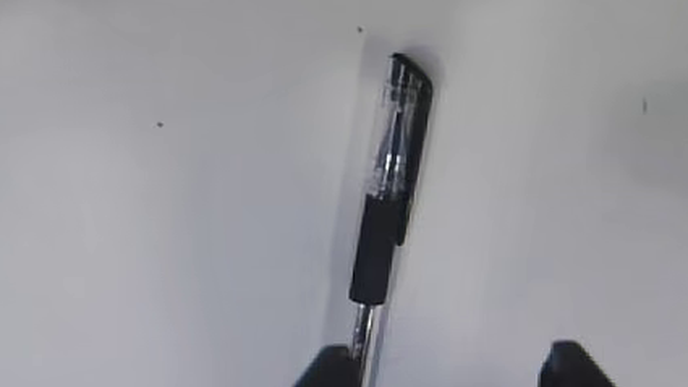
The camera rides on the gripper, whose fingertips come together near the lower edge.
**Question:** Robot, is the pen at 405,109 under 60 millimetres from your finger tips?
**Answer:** no

